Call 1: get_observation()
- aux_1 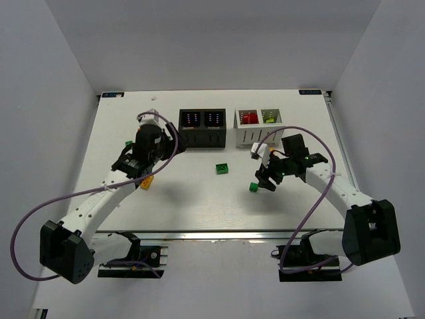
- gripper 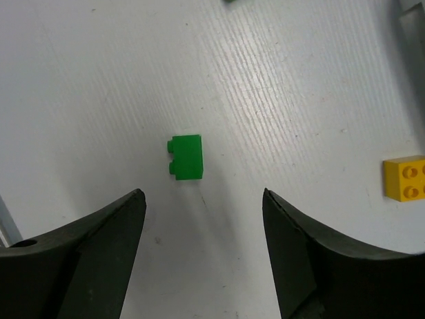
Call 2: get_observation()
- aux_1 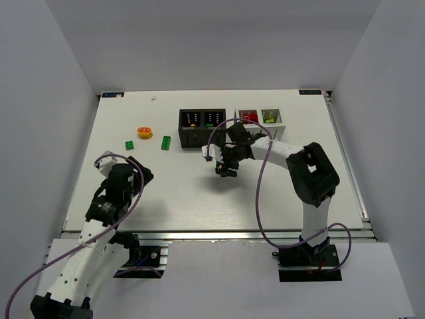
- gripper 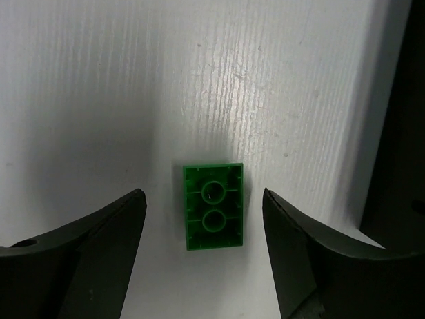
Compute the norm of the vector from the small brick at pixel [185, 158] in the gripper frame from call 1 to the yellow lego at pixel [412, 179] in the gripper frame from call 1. About 176 millimeters apart.
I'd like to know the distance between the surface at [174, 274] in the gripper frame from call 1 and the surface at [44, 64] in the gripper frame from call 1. It comes to 202 millimeters.
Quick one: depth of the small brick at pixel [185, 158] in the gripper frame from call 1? The depth is 193 millimeters.
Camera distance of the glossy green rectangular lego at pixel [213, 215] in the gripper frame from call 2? I'd say 150 millimeters.
